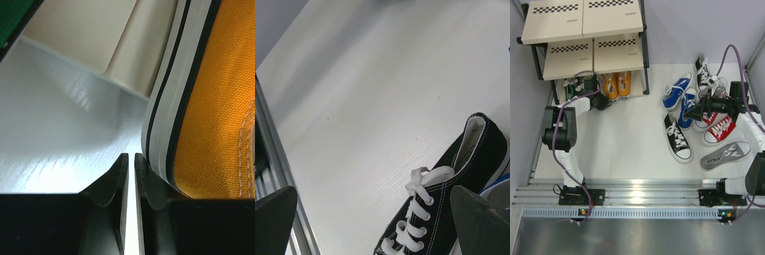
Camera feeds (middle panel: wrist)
how far ahead along the gripper direction is the black shoe seen at x=445, y=215
Reply in plain English. 1.9 inches or so.
The black shoe seen at x=445, y=215 left of the gripper? no
